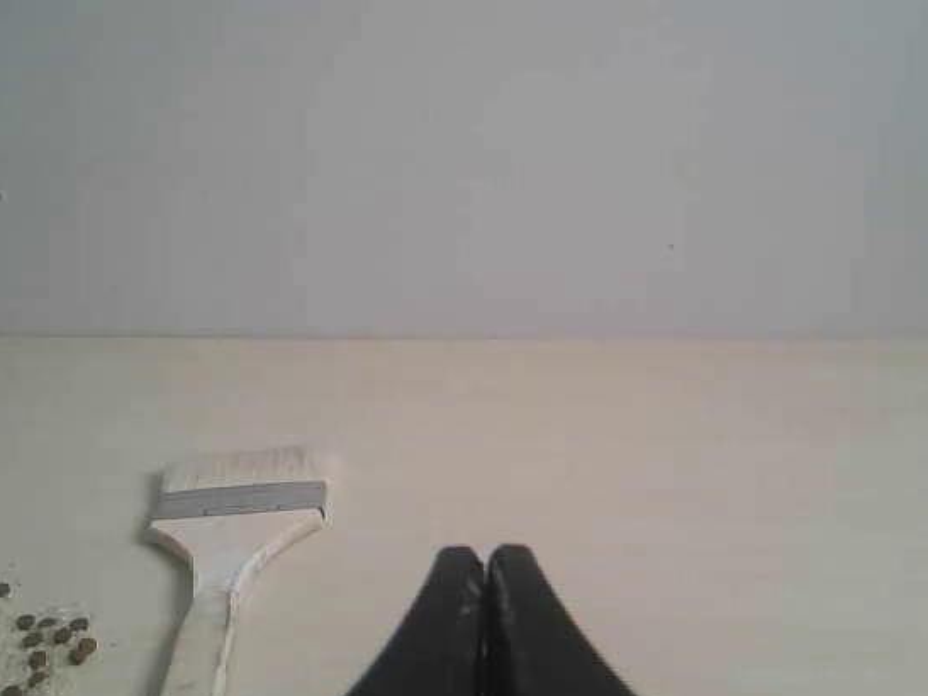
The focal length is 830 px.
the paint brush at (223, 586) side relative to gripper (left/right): Left
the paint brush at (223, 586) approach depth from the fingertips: 26.4 centimetres
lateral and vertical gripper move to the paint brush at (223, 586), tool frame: 12.8 centimetres left; 17.9 centimetres down
